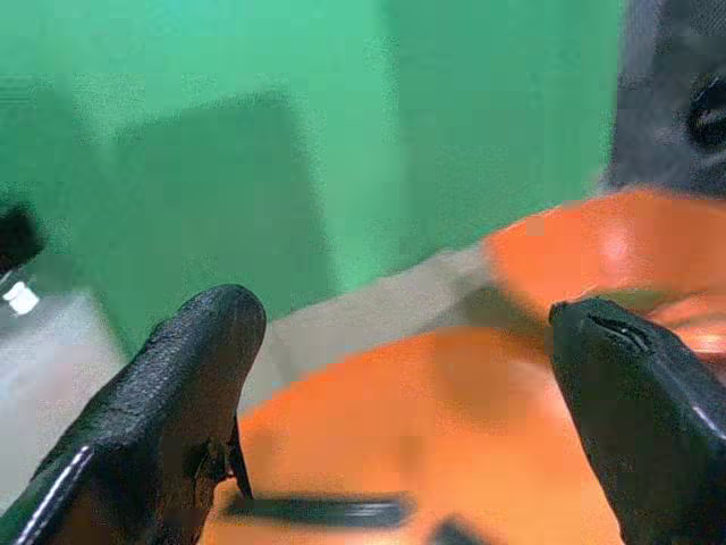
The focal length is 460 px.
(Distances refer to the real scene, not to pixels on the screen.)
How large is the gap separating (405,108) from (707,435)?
0.351m

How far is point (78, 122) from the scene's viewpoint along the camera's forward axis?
289mm

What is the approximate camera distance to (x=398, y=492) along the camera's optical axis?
221 mm

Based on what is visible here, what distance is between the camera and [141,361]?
0.069 metres

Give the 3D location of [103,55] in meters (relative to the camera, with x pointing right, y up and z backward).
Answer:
(-0.162, 0.136, -0.283)

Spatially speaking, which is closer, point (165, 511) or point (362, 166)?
point (165, 511)

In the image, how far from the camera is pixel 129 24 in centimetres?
28.2

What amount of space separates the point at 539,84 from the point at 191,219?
32.4 centimetres

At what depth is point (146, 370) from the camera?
2.64 inches

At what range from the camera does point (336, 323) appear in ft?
1.256

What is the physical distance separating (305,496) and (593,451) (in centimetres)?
17.4

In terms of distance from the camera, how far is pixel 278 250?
37.3cm

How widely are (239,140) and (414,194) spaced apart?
0.153 meters

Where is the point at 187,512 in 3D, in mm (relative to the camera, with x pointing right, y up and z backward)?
(-27, -36, -69)

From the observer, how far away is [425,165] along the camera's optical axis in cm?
39.8

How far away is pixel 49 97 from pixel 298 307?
0.225 metres

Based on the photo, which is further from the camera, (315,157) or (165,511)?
(315,157)

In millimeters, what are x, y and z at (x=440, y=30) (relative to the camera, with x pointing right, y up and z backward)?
(58, 194, -364)

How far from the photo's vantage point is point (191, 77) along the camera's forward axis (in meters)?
0.306

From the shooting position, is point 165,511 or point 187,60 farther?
point 187,60

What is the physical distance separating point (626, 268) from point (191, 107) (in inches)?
12.69
